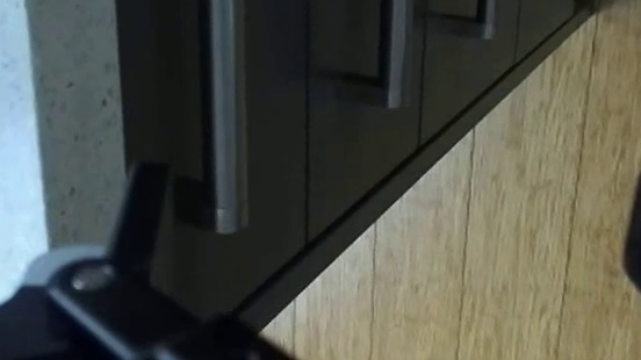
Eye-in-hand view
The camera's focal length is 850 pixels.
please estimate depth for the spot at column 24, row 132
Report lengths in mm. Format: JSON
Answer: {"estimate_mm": 232}
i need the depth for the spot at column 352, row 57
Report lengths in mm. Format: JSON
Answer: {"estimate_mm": 446}
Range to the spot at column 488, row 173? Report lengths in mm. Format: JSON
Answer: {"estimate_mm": 1191}
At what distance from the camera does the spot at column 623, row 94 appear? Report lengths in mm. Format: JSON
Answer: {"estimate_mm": 1072}
